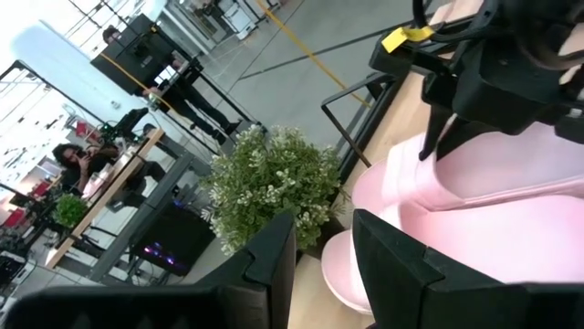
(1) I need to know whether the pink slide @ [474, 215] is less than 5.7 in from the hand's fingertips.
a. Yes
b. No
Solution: b.
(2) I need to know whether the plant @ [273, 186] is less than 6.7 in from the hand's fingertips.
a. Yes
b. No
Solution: b.
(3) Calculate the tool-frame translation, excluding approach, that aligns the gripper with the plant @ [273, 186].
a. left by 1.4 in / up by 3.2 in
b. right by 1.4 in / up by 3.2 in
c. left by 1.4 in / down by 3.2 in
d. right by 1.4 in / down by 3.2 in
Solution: c.
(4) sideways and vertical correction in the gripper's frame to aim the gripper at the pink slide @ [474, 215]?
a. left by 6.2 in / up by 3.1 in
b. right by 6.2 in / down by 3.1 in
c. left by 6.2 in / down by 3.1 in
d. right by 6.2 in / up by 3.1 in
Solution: b.
